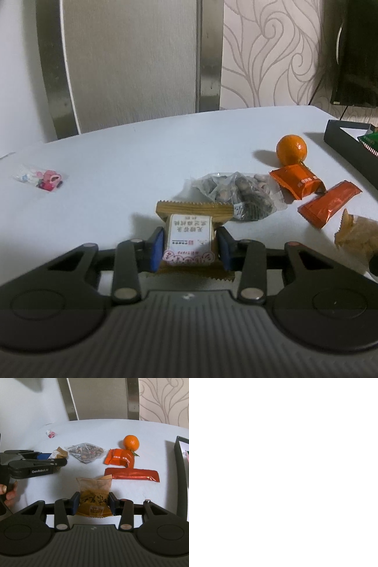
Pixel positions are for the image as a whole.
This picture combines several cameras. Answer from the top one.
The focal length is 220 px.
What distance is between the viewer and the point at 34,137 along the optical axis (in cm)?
43.0

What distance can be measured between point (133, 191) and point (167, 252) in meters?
0.122

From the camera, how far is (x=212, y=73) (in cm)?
43.8

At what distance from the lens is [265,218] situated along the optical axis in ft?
0.678

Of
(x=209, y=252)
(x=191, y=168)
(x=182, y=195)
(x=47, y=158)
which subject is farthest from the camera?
(x=47, y=158)

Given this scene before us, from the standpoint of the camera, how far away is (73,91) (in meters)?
0.369

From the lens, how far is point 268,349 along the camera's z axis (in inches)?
1.49

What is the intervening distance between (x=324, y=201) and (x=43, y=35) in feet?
1.731

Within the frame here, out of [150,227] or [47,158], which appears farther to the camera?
[47,158]

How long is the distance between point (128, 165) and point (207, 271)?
18.9 cm

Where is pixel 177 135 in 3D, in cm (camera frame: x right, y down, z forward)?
(-1.7, -8.6, 34.0)

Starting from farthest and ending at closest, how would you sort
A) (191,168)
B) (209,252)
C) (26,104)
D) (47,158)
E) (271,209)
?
(26,104)
(47,158)
(191,168)
(271,209)
(209,252)

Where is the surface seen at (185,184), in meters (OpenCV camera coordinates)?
(-0.004, -0.005, 0.246)

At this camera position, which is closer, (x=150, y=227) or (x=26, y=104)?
(x=150, y=227)

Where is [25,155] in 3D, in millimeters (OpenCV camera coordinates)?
(-295, -57, 305)

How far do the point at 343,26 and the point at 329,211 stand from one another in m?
0.687

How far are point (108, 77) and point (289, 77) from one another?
0.539 m

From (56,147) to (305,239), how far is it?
1.257 ft

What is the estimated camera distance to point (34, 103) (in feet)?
1.255

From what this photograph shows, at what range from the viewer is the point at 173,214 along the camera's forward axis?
152 mm

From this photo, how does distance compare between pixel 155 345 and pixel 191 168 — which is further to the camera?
pixel 191 168

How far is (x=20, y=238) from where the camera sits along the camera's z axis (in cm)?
17.4

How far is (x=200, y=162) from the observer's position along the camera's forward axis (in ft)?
0.927
